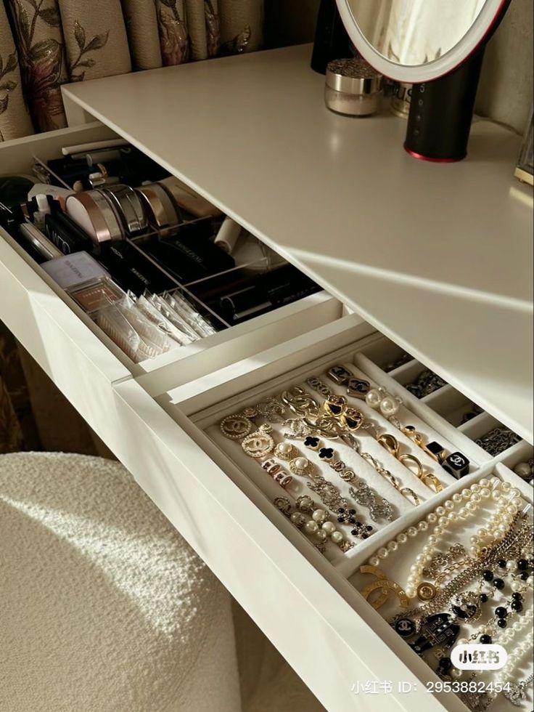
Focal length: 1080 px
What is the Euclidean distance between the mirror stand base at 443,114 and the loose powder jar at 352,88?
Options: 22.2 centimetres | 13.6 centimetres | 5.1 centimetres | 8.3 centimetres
13.6 centimetres
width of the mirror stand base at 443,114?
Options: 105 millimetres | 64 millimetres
64 millimetres
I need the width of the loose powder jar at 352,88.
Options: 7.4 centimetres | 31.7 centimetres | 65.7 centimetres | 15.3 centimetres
7.4 centimetres
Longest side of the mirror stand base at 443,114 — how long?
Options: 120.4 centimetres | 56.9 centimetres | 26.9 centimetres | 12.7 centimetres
12.7 centimetres
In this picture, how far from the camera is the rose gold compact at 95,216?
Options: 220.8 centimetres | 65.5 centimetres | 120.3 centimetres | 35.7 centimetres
120.3 centimetres
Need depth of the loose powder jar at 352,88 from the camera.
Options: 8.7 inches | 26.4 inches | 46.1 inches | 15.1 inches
46.1 inches
